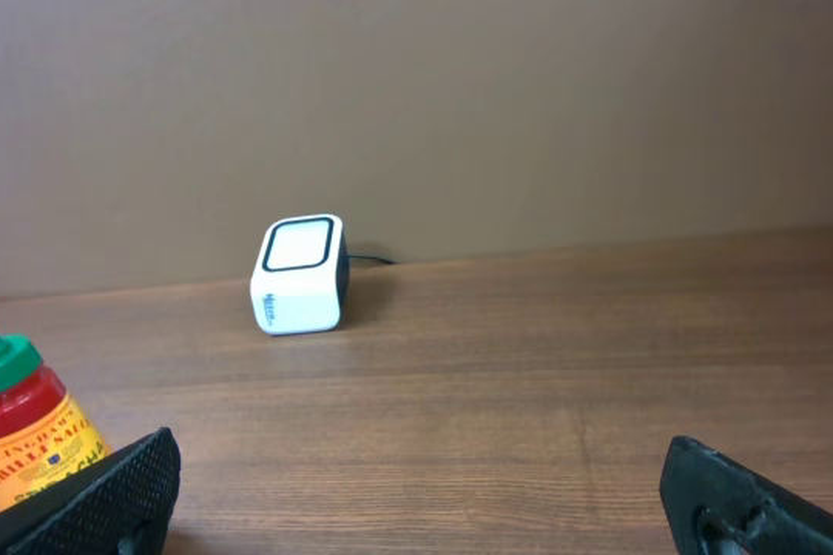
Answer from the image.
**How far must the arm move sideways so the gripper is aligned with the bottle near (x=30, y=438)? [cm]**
Left by 18.5 centimetres

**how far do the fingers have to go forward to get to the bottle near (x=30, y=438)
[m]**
About 0.108 metres

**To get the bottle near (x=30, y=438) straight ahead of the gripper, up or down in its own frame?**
Down

